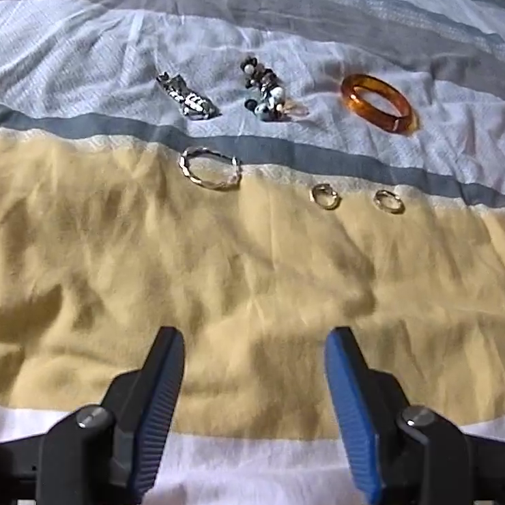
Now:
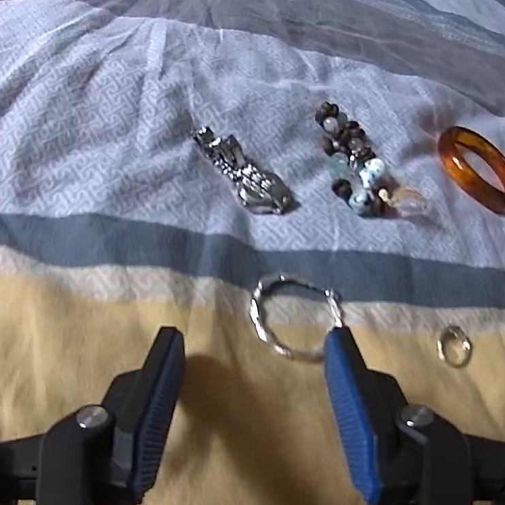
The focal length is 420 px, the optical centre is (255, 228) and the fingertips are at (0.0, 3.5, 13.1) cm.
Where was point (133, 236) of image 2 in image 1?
[113, 123]
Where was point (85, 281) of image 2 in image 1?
[84, 143]
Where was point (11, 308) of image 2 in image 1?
[42, 153]
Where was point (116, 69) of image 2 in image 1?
[108, 41]
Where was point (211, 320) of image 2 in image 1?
[153, 159]
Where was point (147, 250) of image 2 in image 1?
[121, 129]
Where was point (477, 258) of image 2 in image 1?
[352, 149]
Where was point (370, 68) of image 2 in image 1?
[295, 38]
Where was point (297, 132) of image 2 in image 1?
[226, 75]
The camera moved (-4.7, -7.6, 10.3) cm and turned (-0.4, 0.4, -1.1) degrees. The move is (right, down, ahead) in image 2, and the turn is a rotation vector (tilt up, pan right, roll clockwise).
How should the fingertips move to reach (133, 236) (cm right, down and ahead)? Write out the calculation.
In image 1: (113, 123)
Lens distortion: too large to triangulate
Depth: about 15.9 cm
Right of the camera: about -4.8 cm
Down from the camera: about 0.3 cm
Offset = (right, down, depth) - fingertips = (-4.8, 0.3, 15.9) - (0.0, 3.5, 13.1) = (-4.8, -3.2, 2.8) cm
Between the fingers? no
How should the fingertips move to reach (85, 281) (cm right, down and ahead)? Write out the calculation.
In image 1: (84, 143)
Lens distortion: too large to triangulate
Depth: about 14.0 cm
Right of the camera: about -6.1 cm
Down from the camera: about 1.9 cm
Offset = (right, down, depth) - fingertips = (-6.1, 1.9, 14.0) - (0.0, 3.5, 13.1) = (-6.1, -1.6, 0.9) cm
Between the fingers? no
